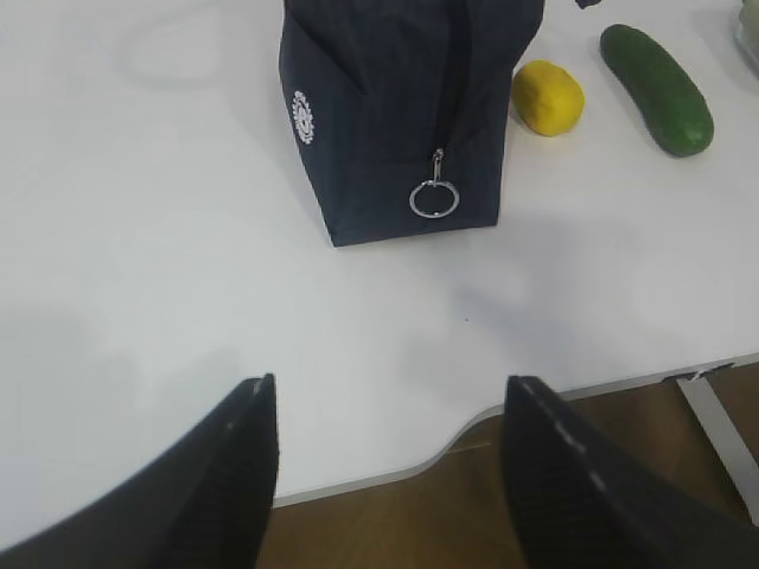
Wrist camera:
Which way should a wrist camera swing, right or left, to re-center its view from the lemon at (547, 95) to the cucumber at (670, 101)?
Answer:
right
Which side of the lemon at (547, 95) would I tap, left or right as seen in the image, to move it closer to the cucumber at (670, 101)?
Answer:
left
